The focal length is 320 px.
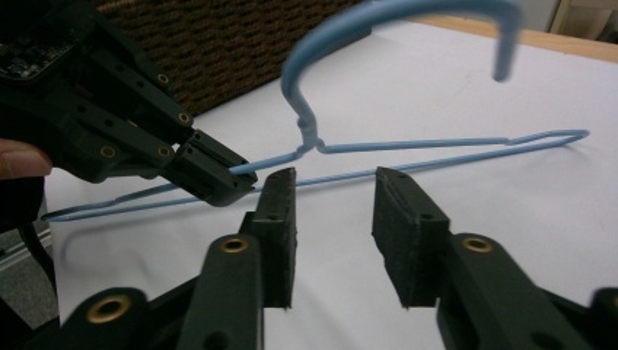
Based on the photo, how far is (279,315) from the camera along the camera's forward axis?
0.576ft

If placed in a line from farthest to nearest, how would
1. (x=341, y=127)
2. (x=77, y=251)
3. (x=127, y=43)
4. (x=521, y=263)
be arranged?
1. (x=341, y=127)
2. (x=77, y=251)
3. (x=521, y=263)
4. (x=127, y=43)

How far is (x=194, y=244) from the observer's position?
0.22m

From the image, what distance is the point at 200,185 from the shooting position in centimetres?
15.4

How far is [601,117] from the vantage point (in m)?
0.25

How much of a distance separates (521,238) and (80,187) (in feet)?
1.15

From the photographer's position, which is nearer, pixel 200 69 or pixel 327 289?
pixel 327 289

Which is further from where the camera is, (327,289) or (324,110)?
(324,110)

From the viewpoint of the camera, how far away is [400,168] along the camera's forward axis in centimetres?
24.4

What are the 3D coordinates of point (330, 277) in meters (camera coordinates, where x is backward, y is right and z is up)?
(-0.187, 0.013, -0.061)

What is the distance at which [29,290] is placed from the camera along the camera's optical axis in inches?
42.19

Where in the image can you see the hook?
(386, 12)

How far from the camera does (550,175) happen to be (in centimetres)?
21.8

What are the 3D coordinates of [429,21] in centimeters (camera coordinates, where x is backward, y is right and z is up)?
(-47.0, 18.0, 22.9)

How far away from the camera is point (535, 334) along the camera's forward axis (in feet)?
0.15

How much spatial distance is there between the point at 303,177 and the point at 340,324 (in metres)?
0.12

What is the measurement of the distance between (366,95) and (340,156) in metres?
0.10

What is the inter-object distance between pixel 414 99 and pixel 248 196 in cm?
18.7
